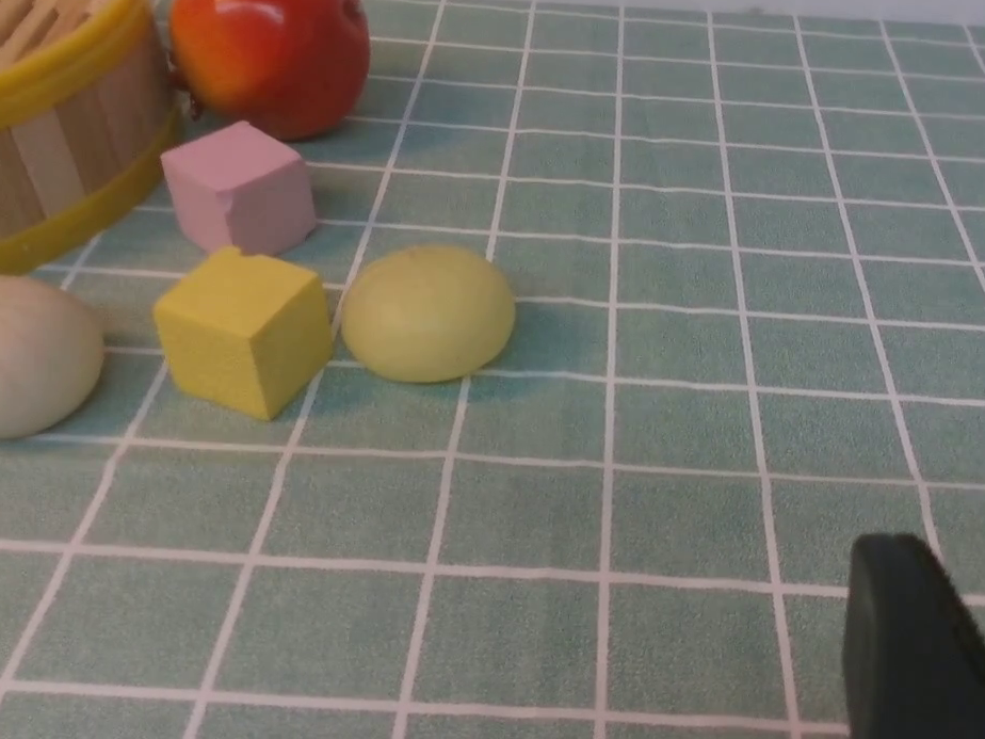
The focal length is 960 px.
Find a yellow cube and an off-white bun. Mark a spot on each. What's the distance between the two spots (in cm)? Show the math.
Yellow cube: at (242, 316), depth ≈ 28.7 cm
Off-white bun: at (5, 335), depth ≈ 27.5 cm
Difference across the image ≈ 6.3 cm
Depth difference = 28.7 − 27.5 = 1.2 cm
Total distance = √(difference across the image² + depth difference²) = √(6.3² + 1.2²) = 6.4 cm
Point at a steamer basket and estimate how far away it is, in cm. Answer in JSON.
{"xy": [43, 108], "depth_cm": 33.0}
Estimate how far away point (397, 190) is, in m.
0.408
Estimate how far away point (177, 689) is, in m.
0.238
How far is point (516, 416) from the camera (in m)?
0.314
